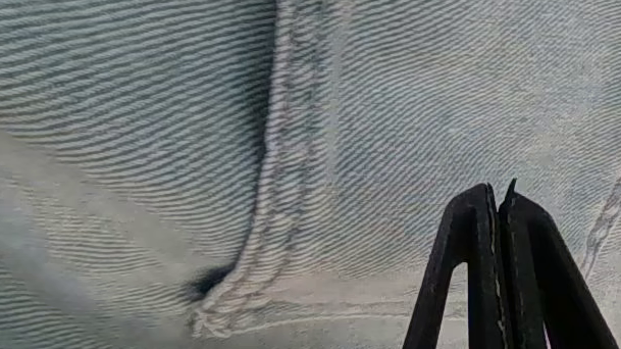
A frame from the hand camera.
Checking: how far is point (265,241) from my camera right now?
~13.5cm
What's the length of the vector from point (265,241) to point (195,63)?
~3.7cm
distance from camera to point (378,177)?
~14.3cm
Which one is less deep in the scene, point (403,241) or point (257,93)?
point (257,93)
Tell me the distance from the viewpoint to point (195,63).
~12.0cm
